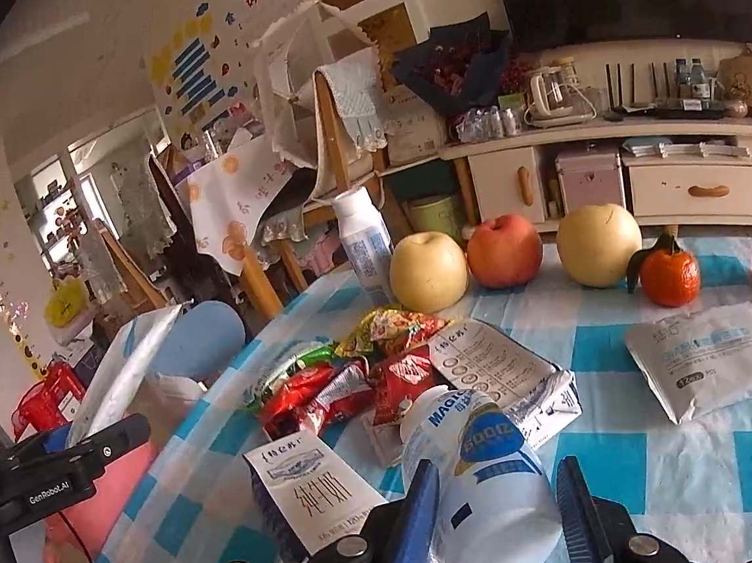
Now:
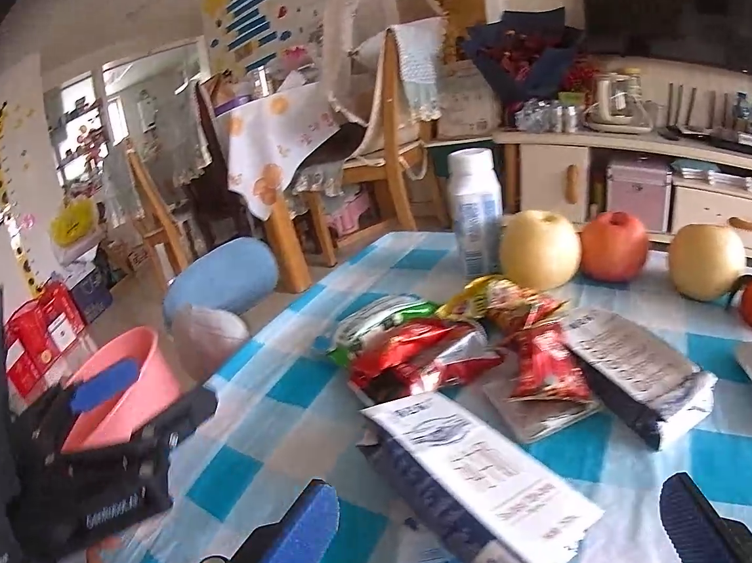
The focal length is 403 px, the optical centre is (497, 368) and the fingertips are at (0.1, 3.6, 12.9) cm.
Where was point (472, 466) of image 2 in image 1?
[310, 495]
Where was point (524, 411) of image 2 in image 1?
[390, 438]
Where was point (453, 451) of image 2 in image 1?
[301, 482]
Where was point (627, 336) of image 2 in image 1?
[492, 345]
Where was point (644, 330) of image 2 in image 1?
[506, 335]
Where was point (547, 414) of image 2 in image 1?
[404, 438]
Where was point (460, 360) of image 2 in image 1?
[343, 395]
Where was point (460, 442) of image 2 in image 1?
[309, 474]
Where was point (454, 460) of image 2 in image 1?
[298, 490]
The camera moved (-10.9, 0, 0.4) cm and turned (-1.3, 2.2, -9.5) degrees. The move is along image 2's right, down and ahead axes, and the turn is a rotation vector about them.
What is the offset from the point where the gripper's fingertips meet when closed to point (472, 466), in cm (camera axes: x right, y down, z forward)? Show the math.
In image 1: (310, 495)
Lens distortion: too large to triangulate
Depth ≈ 19.2 cm
Right of the camera ≈ -1.3 cm
Down from the camera ≈ 4.8 cm
Offset = (right, down, depth) - fingertips = (-1.3, 4.8, 19.2) - (0.1, 3.6, 12.9) = (-1.4, 1.2, 6.3) cm
Between the fingers? no
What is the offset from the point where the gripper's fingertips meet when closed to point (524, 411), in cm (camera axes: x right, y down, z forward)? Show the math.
In image 1: (390, 438)
Lens distortion: small
Corrected for the turn = (390, 438) rotated by (1.3, -2.2, 9.5) degrees = (364, 409)
Disparity in x = 364 - 524 = -160 px
Pixels from centre = 364 - 497 = -133 px
Depth = (focal length * move right - pixels from centre * move ahead) / disparity = (403 * (-10.9) - (-133) * 0.4) / (-160) = (-4392.7 - (-53.2)) / (-160) = -4339.5 / (-160) = 27.1 cm
Right of the camera = (x - centre x) * depth / focal length = (524 - 497) * 27.1 / 403 = 1.8 cm
Down from the camera = (y - centre y) * depth / focal length = (411 - 368) * 27.1 / 403 = 2.9 cm
Offset = (right, down, depth) - fingertips = (1.8, 2.9, 27.1) - (0.1, 3.6, 12.9) = (1.7, -0.7, 14.2) cm
Between the fingers? no
